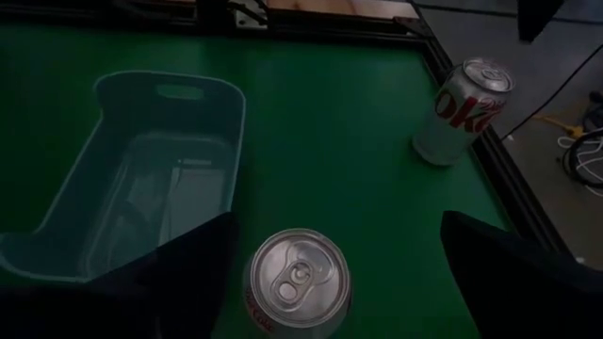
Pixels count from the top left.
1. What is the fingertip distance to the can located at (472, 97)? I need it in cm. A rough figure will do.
28 centimetres
